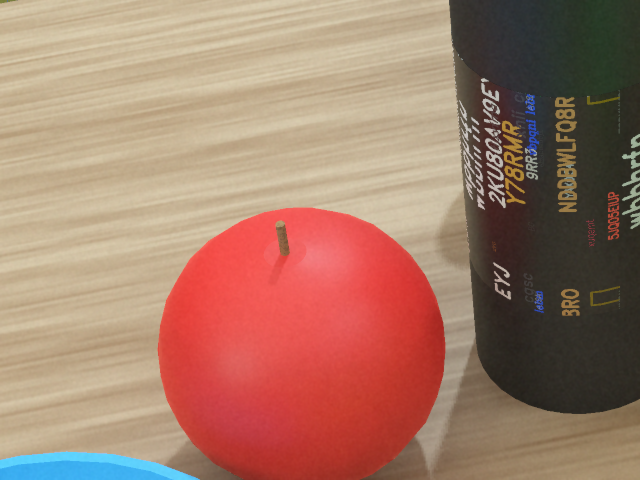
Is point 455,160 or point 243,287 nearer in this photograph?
point 243,287

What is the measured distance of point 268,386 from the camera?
1.486ft

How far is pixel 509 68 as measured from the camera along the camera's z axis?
43.2 centimetres

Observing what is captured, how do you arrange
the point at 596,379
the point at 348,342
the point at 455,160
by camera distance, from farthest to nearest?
the point at 455,160 > the point at 596,379 > the point at 348,342

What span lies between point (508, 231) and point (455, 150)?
5.22 inches

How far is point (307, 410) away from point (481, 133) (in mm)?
83

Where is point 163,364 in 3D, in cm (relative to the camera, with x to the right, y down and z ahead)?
(-4.2, 3.3, 47.8)

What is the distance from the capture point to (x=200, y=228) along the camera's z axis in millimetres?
586

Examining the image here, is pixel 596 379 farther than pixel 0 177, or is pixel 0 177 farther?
pixel 0 177

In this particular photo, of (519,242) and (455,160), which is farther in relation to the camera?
(455,160)

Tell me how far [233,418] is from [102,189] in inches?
6.62

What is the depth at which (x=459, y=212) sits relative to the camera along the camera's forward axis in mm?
578

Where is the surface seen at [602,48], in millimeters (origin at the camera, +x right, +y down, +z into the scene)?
(67, -45, 422)

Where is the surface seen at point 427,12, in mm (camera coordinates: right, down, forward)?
(40, -84, 660)

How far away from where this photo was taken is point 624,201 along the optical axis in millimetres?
457

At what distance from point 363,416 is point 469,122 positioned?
3.16 inches

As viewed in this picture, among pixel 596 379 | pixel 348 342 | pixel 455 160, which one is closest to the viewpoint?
pixel 348 342

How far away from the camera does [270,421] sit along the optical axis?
1.496 ft

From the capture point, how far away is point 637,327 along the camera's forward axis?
0.490 meters

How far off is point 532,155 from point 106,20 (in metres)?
0.275

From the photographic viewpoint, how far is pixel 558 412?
20.10 inches

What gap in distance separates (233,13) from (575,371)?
0.238 m

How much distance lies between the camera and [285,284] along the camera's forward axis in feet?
1.505
